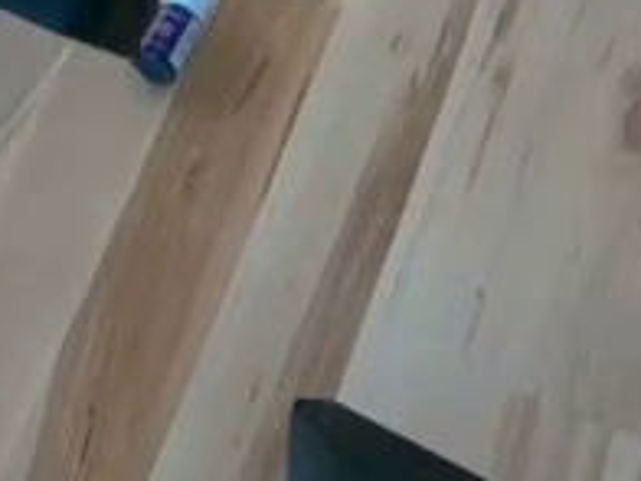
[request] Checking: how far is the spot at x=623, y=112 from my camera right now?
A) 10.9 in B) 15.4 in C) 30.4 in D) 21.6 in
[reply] B)
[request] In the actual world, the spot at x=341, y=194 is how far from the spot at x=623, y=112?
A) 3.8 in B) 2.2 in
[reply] A)
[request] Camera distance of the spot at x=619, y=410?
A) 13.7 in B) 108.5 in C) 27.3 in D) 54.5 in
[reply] A)
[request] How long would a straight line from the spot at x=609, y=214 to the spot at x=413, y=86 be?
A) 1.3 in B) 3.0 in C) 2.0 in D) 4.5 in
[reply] B)
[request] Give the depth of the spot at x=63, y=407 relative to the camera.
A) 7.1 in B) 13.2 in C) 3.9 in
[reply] B)
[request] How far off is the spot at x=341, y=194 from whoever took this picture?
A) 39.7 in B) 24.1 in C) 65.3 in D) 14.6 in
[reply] D)
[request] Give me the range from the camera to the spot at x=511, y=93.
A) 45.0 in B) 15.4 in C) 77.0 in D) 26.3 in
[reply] B)
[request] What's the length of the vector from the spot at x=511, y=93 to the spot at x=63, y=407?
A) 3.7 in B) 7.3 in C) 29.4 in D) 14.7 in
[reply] B)
